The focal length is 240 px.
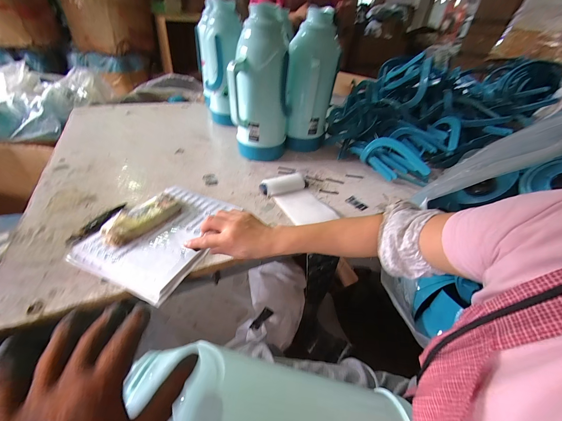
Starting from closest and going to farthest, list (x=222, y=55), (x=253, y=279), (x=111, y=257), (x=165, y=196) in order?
(x=111, y=257)
(x=165, y=196)
(x=253, y=279)
(x=222, y=55)

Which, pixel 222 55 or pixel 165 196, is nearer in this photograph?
pixel 165 196

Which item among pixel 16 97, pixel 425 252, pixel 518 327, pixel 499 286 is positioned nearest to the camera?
pixel 518 327

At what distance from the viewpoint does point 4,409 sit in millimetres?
154

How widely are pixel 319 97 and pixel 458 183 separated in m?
0.542

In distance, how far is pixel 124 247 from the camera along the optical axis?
1.392 feet

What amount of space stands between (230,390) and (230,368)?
2.3 cm

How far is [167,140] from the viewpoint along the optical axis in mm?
850

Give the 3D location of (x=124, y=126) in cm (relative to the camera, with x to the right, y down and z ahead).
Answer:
(-59.6, -32.1, 90.2)

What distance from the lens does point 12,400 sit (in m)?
0.159

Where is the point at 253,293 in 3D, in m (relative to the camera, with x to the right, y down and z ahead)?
(-0.064, 0.197, 0.558)

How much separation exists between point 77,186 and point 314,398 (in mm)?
677

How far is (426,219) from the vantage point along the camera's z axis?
32.0 cm

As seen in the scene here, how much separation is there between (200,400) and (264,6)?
75.8cm

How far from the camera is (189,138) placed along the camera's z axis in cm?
85.2

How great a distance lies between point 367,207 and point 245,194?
12.53 inches

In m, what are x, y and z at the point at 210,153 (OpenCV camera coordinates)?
(-0.233, -0.189, 0.780)

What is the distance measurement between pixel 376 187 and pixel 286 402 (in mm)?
585

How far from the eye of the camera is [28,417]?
0.481 feet

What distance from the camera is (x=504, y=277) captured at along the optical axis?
0.194m

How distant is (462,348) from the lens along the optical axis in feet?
0.677

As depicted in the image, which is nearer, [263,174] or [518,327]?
[518,327]

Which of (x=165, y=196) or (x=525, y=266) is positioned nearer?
(x=525, y=266)
